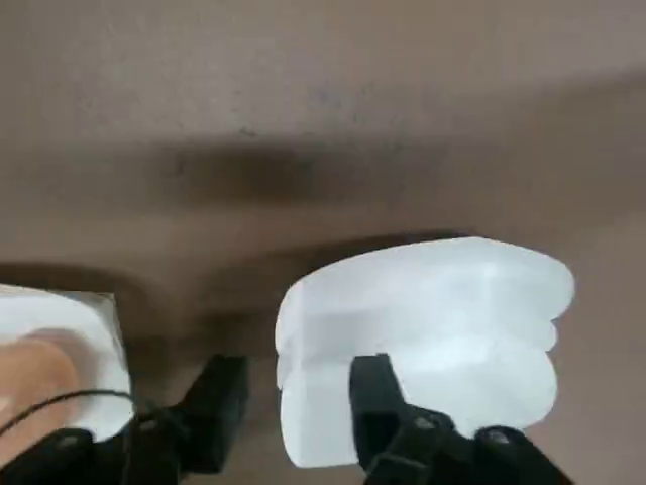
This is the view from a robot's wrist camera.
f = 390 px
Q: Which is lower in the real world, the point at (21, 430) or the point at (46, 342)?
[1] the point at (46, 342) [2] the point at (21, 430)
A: [1] the point at (46, 342)
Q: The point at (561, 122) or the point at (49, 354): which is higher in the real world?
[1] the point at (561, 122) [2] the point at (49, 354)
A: [2] the point at (49, 354)
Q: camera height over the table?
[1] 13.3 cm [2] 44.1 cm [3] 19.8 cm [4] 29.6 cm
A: [3] 19.8 cm
